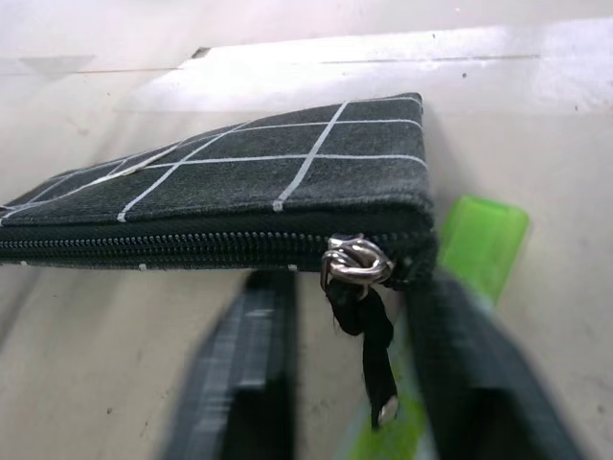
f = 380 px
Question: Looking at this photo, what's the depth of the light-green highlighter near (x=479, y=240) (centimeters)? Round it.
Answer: 12

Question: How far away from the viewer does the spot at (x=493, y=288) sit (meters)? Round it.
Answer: 0.11

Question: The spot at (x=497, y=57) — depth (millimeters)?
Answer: 156

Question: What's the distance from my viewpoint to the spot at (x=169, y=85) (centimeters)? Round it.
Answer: 23

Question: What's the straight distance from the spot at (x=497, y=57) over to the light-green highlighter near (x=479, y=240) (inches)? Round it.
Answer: 3

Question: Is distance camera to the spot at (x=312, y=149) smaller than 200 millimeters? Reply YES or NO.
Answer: YES

